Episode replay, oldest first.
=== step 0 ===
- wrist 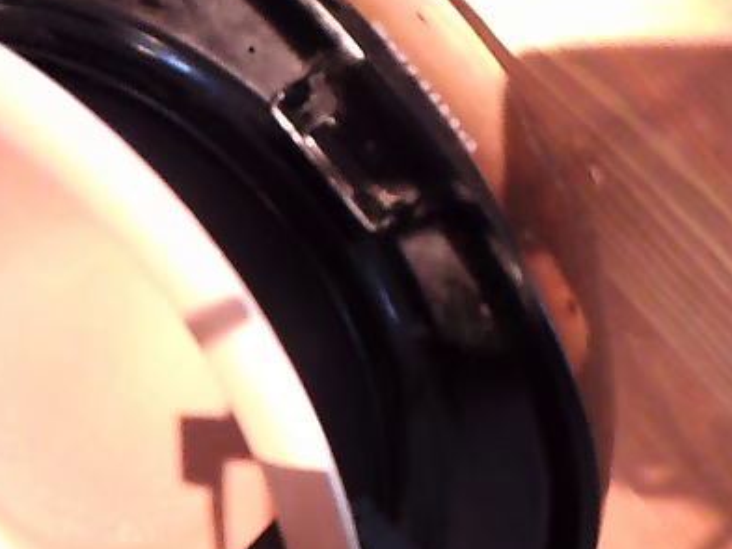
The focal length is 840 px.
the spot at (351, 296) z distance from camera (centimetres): 15.6
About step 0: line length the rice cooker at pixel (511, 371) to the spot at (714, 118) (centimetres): 18.3
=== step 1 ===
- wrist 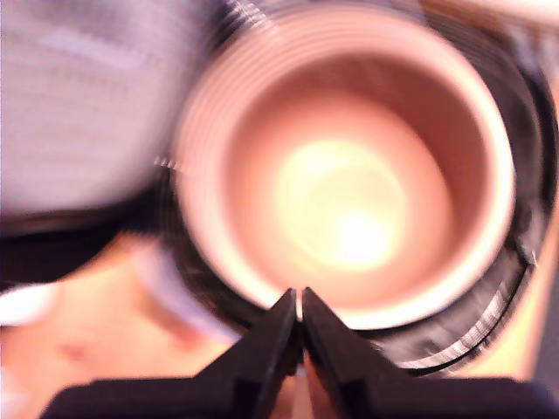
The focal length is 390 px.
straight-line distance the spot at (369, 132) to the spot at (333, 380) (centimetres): 27.1
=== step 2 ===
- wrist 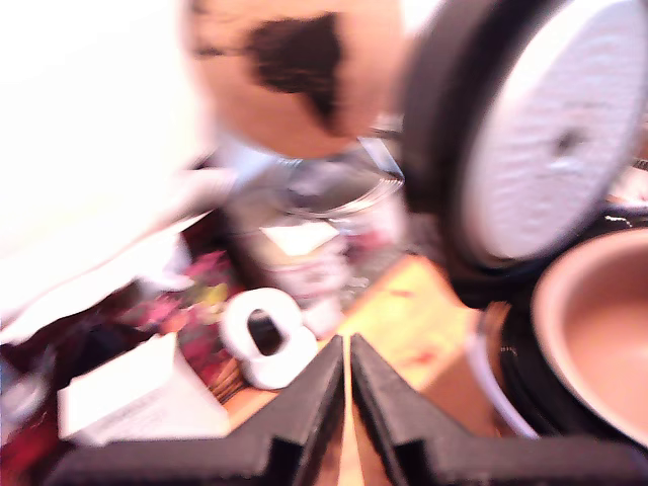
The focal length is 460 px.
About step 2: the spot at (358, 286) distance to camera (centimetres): 59.3
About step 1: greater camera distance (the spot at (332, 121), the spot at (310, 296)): spot at (332, 121)
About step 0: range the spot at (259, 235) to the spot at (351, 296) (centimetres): 2.0
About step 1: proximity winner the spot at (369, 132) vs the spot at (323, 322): spot at (323, 322)
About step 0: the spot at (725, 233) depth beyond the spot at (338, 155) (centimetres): 15.8
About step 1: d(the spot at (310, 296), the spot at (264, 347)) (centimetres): 3.4
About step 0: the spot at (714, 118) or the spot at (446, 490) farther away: spot at (714, 118)
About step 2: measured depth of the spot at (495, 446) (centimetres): 5.6
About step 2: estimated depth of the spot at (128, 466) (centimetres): 5.5
